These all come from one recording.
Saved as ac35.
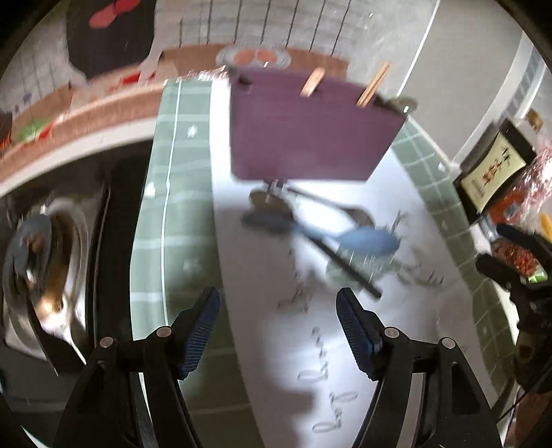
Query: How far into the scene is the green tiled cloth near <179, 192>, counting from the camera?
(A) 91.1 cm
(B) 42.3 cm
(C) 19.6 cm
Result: C
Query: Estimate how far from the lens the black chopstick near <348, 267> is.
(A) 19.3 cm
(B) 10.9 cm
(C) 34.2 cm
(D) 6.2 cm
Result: A
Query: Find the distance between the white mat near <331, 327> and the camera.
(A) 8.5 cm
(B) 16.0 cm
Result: B
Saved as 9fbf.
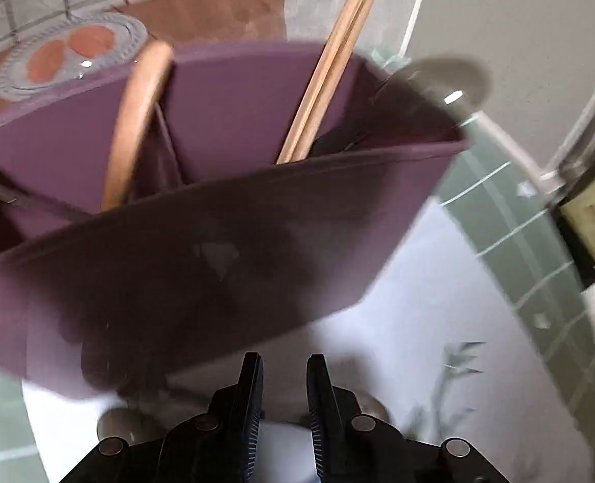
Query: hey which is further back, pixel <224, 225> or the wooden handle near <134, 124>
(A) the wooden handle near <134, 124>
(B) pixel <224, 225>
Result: A
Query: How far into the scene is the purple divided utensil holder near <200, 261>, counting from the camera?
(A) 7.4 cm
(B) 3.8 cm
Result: A
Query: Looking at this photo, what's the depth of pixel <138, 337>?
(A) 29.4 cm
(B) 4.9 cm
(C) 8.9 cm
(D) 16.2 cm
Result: C
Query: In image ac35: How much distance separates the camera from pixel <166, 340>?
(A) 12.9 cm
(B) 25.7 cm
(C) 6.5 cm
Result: C
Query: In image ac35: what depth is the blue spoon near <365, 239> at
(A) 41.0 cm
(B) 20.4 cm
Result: B
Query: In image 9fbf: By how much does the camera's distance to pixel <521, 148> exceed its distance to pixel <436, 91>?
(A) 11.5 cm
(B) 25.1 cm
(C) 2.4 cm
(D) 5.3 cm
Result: A
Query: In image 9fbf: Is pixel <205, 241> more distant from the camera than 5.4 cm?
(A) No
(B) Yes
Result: B
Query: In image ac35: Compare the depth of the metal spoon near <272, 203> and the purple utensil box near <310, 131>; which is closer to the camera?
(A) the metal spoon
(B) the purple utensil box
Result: B
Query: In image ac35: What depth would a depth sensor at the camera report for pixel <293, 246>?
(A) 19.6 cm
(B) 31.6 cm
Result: A
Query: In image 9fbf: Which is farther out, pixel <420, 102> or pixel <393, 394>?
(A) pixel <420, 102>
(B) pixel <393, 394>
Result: B
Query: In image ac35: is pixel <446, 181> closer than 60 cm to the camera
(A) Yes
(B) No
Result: A
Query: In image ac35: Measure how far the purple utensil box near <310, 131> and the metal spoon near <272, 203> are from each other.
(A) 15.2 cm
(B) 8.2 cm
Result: B
